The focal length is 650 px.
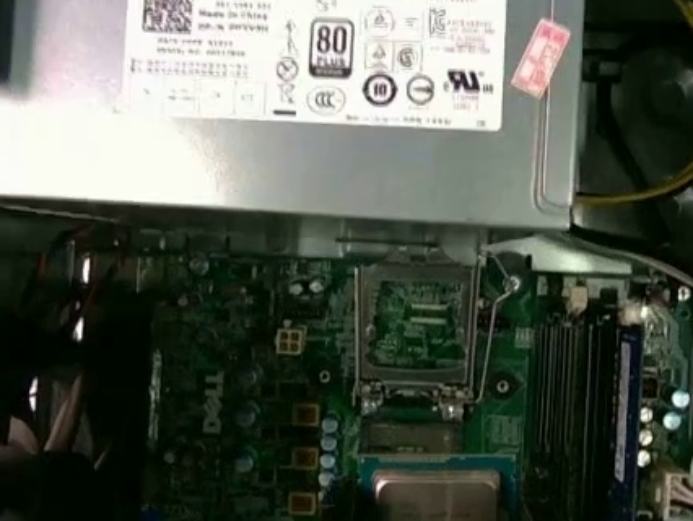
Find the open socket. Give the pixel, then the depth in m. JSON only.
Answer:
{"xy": [417, 318], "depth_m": 0.271}

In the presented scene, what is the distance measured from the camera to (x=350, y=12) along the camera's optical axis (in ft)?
0.432

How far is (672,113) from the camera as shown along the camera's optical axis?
0.274 metres

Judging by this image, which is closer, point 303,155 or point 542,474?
point 303,155

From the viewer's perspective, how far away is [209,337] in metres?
0.278

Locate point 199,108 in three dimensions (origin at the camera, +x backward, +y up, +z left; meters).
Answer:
(-0.134, 0.031, 0.030)

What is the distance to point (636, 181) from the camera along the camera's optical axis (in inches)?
10.73

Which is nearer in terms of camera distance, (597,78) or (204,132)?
(204,132)

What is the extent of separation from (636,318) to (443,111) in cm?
15.6

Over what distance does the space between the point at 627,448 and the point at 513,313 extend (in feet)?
0.225

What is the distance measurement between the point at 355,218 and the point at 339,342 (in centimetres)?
14.7

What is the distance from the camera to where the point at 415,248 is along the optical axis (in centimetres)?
27.0

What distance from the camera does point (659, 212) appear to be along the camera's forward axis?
0.270 meters

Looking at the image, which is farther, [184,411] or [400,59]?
[184,411]

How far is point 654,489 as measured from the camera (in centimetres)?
24.5

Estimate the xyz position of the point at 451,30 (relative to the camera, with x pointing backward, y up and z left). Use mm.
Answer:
(-130, 47, -22)

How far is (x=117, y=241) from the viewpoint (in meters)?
0.251

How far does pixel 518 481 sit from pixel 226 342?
160 mm
